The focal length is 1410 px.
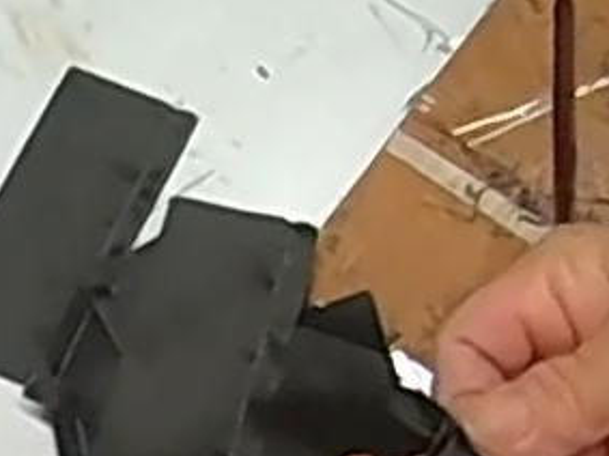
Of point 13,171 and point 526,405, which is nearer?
point 526,405

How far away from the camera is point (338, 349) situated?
1.591 feet

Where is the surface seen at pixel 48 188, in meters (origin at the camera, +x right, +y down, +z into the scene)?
(-0.095, -0.015, 0.544)

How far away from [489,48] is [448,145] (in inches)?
1.68

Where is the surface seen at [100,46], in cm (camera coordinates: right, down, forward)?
(-7.9, -7.1, 56.1)

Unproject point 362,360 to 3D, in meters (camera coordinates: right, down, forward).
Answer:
(0.020, 0.045, 0.484)

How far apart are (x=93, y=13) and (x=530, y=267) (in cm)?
27.9

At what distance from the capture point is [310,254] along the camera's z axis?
492 millimetres

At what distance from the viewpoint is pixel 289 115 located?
0.541 m

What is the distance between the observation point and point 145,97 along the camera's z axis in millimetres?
549

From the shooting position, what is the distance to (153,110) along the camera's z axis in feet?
1.796

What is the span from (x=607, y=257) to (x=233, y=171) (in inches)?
8.93

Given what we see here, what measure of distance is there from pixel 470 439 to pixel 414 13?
26.1 centimetres

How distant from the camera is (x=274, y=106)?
54.3cm

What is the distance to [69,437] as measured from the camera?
496 millimetres

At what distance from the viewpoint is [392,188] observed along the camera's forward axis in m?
0.513

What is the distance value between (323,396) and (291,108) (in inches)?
4.81

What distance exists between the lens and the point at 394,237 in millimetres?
506

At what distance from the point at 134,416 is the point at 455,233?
12.7 centimetres
